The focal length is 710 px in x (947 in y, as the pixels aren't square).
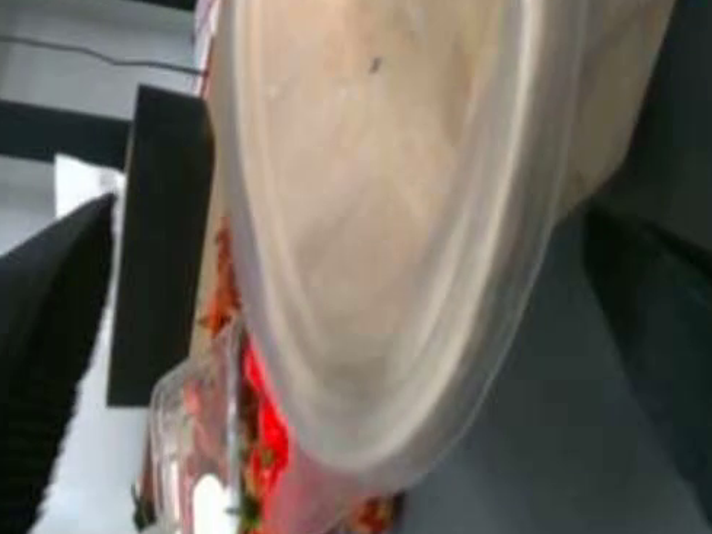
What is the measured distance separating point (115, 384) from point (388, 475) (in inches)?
24.91

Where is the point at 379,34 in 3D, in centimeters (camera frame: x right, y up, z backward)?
(0.6, 5.2, -20.8)

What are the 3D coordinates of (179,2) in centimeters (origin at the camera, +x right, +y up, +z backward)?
(-34.5, 38.7, -131.7)

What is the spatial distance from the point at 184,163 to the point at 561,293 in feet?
1.670

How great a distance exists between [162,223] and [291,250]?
494 millimetres

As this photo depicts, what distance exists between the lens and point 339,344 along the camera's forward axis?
16.0cm

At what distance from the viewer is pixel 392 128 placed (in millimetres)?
194

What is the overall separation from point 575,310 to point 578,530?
3.9 cm

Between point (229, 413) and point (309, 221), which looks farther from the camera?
point (229, 413)

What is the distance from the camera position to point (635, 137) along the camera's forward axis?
0.530ft

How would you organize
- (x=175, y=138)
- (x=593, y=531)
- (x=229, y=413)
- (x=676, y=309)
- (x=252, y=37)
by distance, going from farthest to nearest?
1. (x=175, y=138)
2. (x=229, y=413)
3. (x=252, y=37)
4. (x=593, y=531)
5. (x=676, y=309)

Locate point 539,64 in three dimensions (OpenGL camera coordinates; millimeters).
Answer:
(21, 18, -84)

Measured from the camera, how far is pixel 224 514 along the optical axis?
40.1 centimetres

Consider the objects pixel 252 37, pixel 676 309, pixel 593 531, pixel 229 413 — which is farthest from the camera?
pixel 229 413

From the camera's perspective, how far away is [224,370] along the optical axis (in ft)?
1.333

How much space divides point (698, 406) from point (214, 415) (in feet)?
1.145

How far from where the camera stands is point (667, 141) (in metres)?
0.153

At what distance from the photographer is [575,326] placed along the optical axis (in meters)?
0.178

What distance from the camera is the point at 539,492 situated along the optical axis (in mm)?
189

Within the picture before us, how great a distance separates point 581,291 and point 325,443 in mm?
75

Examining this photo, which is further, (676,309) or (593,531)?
(593,531)

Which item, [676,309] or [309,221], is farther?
[309,221]

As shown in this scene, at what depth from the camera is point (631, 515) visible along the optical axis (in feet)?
0.522
